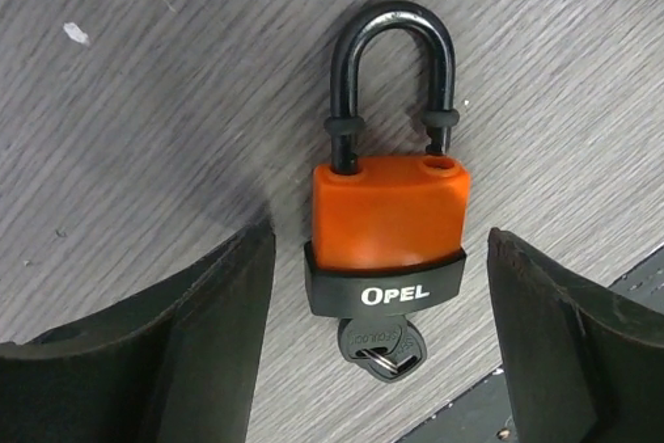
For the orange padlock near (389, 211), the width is 0.042 m.
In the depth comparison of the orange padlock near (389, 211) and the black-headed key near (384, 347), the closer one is the orange padlock.
